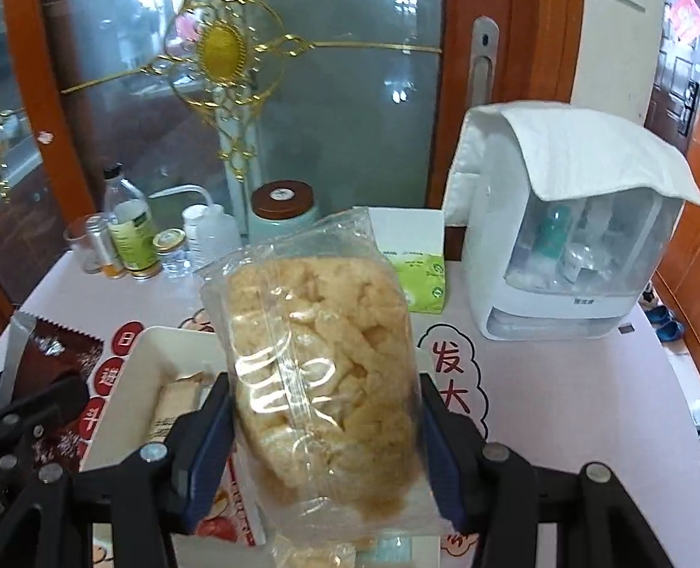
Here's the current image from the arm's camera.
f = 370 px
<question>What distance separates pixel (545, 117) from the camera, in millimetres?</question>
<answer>Approx. 289 millimetres</answer>
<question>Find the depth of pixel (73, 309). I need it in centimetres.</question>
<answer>Approx. 49 centimetres</answer>
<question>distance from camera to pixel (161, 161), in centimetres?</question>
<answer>Approx. 51 centimetres</answer>
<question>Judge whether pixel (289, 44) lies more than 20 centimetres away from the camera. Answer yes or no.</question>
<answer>Yes</answer>
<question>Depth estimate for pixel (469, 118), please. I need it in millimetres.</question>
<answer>Approx. 385 millimetres</answer>
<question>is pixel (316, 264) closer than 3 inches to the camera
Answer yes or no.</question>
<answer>No</answer>
